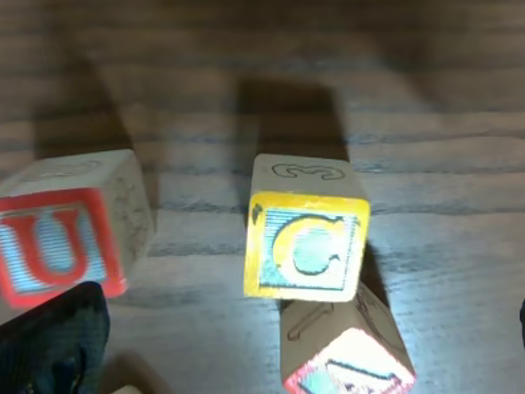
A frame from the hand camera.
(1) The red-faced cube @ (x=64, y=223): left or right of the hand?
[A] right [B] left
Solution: B
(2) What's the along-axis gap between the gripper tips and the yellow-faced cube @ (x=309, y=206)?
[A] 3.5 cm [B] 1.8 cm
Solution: B
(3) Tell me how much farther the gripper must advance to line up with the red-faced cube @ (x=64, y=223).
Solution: 1.3 cm
